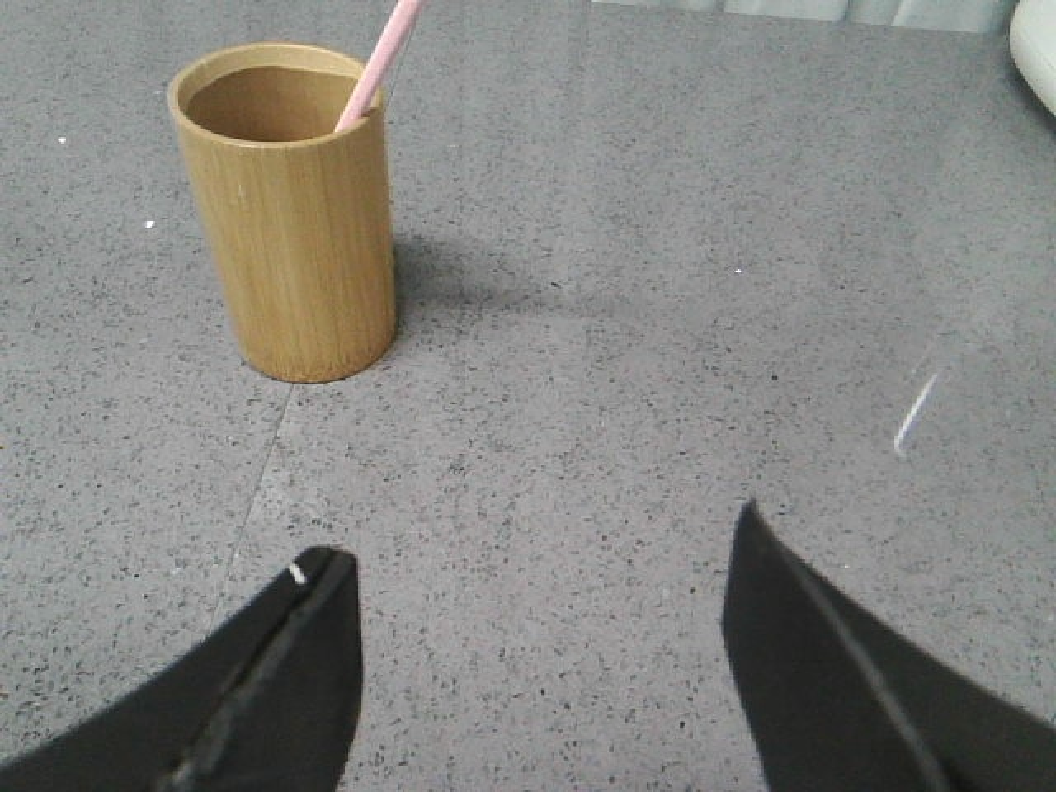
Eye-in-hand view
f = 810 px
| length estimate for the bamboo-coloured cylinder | 0.149 meters. |
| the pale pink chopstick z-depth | 0.284 meters. |
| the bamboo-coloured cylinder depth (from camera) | 0.310 meters. |
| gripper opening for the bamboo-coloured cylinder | 0.077 meters. |
